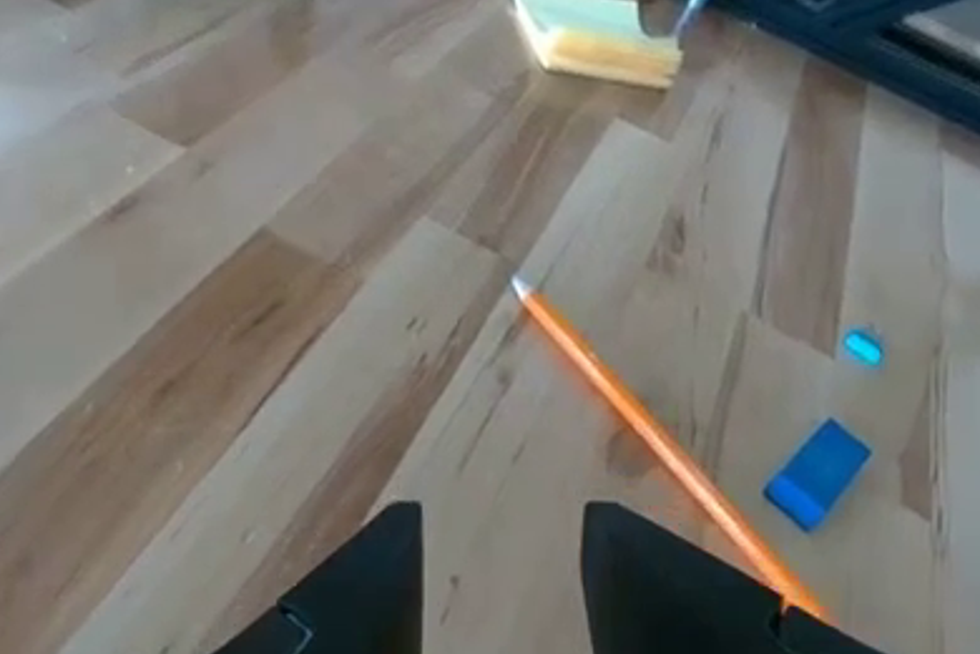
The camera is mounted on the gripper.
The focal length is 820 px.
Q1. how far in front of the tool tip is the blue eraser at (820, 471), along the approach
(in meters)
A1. 0.166 meters

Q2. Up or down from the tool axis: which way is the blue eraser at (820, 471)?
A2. down

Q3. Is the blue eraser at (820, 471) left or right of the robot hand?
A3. right

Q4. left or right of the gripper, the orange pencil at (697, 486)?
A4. right

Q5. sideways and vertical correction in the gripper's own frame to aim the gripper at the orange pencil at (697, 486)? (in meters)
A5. right: 0.074 meters, down: 0.064 meters

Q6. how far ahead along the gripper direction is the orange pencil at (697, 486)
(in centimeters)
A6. 15.0 centimeters

